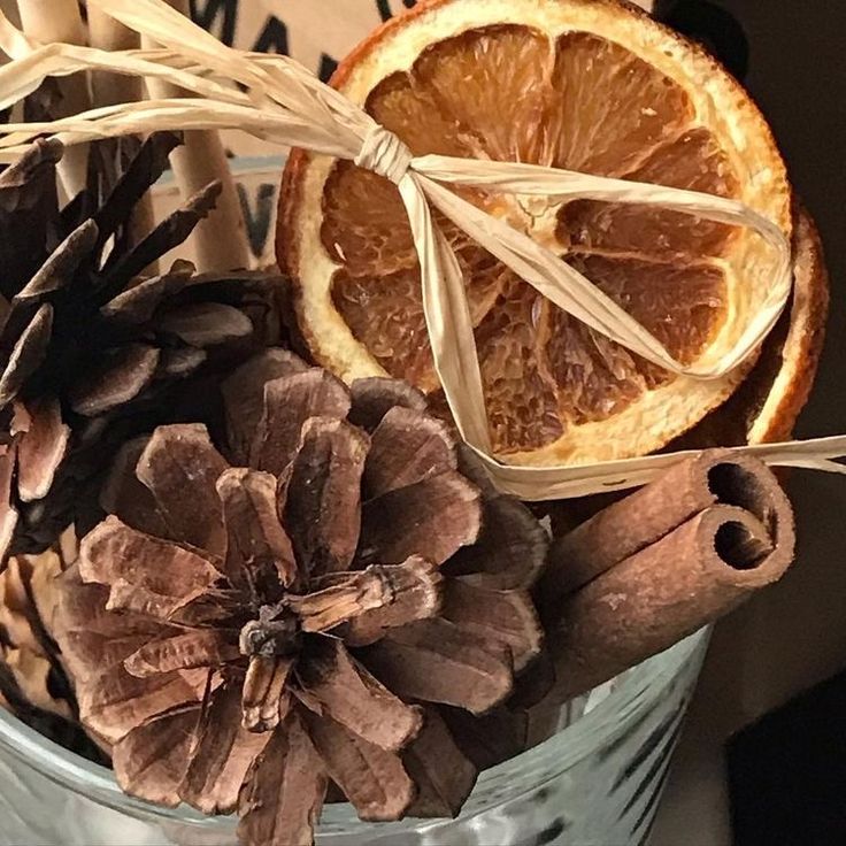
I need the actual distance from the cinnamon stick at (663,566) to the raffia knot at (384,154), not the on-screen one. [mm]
About 67 mm
